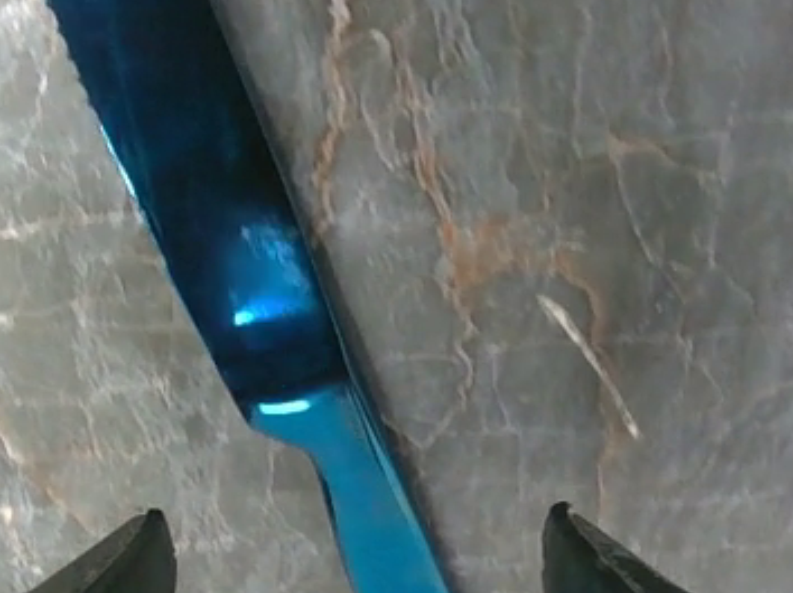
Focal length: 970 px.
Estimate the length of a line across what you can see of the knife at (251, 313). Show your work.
Physical span: about 2.0 cm
Opposite edges: (199, 336), (321, 285)
Apparent span = sqrt((321 - 199)^2 + (336 - 285)^2) = 132 px
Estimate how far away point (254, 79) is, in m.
0.120
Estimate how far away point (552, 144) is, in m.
0.126
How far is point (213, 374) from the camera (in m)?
0.149
